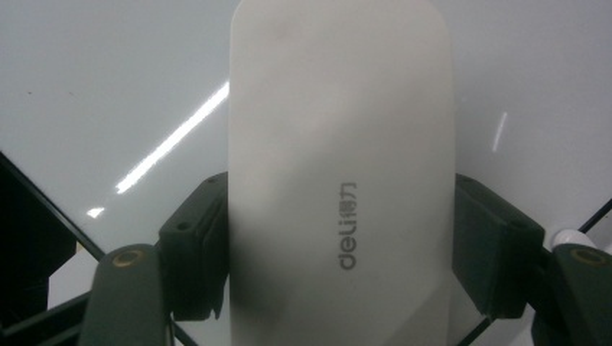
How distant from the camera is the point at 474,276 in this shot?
7.6 centimetres

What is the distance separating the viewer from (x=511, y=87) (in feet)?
0.38

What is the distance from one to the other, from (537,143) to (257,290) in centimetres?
11.5

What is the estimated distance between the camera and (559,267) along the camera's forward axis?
0.195 ft

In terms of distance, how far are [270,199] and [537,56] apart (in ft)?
0.37

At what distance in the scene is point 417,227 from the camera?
85 millimetres

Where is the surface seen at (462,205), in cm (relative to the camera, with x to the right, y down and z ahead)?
(4.1, 0.8, 8.2)

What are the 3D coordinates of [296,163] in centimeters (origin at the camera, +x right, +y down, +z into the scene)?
(-0.3, -0.3, 8.3)

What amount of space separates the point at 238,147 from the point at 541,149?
0.373 feet

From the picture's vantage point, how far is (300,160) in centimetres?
8.3

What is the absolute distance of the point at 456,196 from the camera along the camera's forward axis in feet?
0.28

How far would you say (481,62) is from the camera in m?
0.12

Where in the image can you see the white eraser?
(339, 179)

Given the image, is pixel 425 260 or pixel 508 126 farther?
pixel 508 126

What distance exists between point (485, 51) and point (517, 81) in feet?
0.05

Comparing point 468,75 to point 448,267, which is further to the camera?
point 468,75

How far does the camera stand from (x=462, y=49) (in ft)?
0.38
